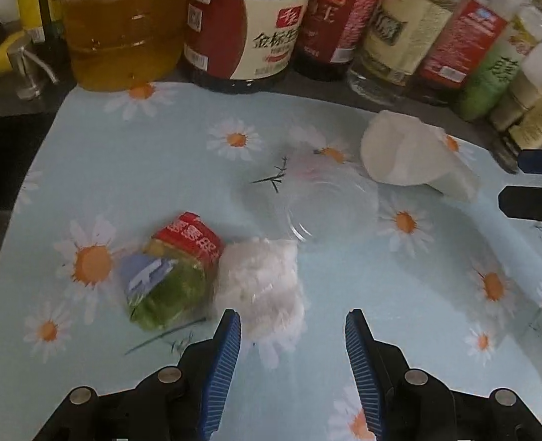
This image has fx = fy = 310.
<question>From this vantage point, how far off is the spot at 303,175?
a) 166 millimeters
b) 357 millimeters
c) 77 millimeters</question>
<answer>a) 166 millimeters</answer>
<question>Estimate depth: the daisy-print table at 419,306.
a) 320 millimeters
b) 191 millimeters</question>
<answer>b) 191 millimeters</answer>
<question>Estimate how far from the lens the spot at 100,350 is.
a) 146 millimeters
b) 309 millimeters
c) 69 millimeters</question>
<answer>a) 146 millimeters</answer>
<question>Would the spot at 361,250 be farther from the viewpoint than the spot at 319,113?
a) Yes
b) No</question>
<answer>b) No</answer>
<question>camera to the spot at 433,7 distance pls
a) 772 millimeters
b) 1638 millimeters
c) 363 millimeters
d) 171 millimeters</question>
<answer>d) 171 millimeters</answer>
